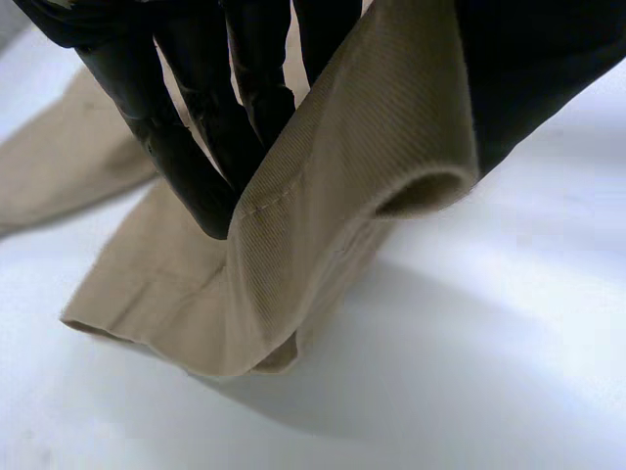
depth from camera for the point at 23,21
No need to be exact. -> The distance from the camera to the point at 23,21 is 61 cm.
